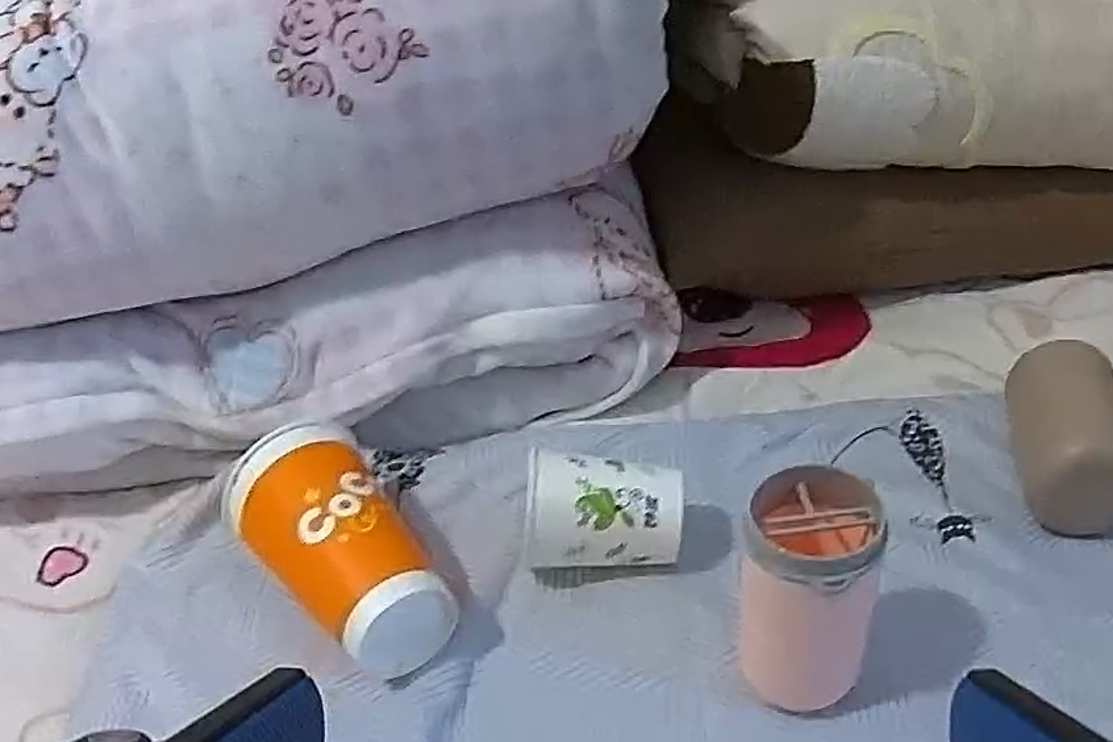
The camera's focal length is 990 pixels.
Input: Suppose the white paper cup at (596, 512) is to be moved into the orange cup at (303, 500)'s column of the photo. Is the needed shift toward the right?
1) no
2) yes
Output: 1
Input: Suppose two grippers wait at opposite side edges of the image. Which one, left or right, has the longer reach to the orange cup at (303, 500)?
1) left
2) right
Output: 2
